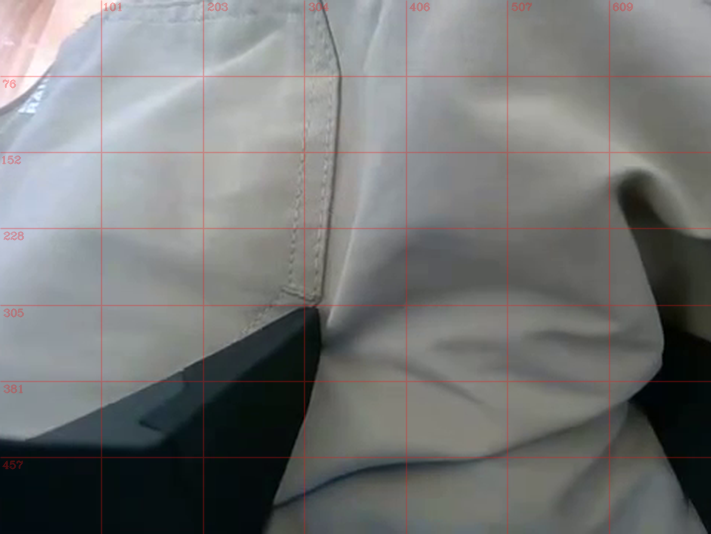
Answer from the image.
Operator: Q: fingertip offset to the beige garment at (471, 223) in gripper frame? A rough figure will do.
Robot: 0 cm to the left; 3 cm up; 2 cm back
